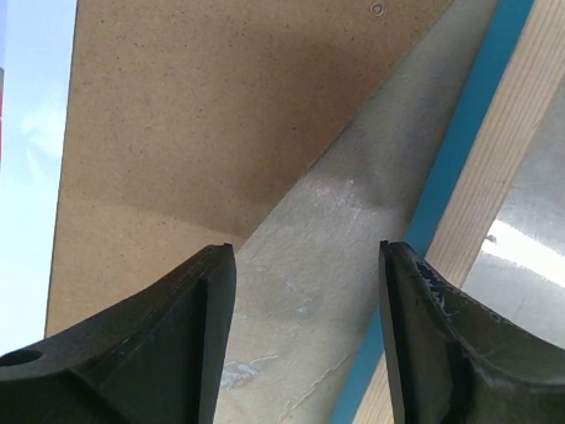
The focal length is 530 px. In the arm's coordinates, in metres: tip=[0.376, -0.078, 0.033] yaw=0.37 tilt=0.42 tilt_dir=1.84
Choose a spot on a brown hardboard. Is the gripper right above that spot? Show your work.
Brown hardboard: at (238, 48)
Where the gripper would land: (307, 221)
Offset right in the picture ≈ -0.017 m
Offset up in the picture ≈ 0.055 m
Picture right, in the arm's axes = (cos(yaw), sin(yaw)) = (cos(0.37), sin(0.37)) = (0.932, 0.362)
Picture up, in the arm's axes = (-sin(yaw), cos(yaw)) = (-0.362, 0.932)
Move = offset right × picture right + offset up × picture up = -0.017 × (0.932, 0.362) + 0.055 × (-0.362, 0.932) = (-0.036, 0.045) m
Target = tip + move = (0.376, -0.078) + (-0.036, 0.045) = (0.340, -0.033) m
Length of the move = √((-0.036)² + 0.045²) = 0.058 m
Lined up (within 0.02 m)? 0.058 ≥ 0.02, so no
